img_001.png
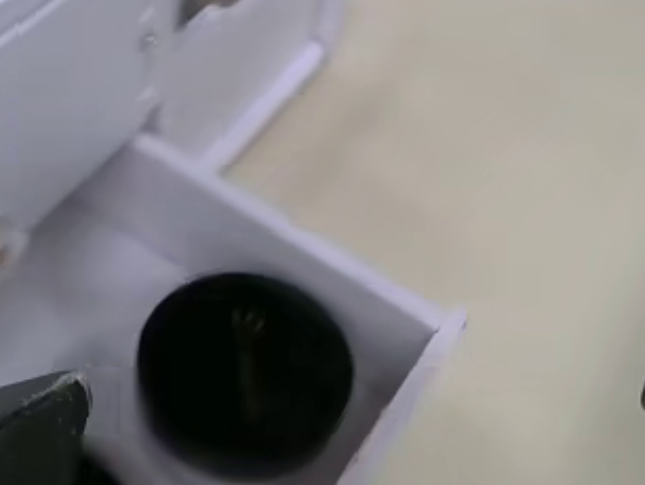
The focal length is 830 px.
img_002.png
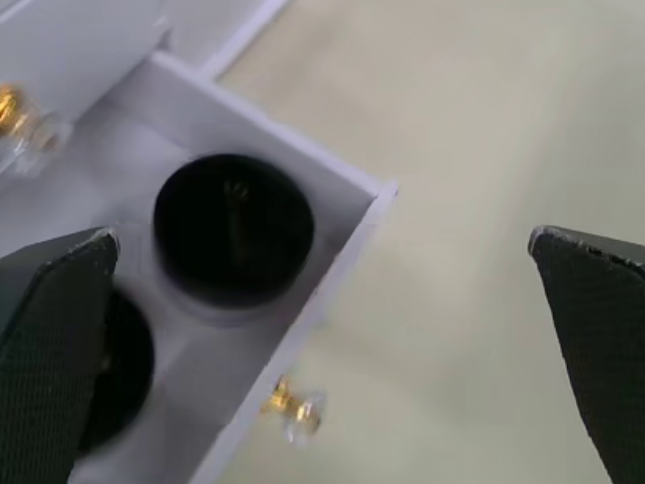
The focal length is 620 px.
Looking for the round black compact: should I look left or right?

left

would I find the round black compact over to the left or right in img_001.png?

left

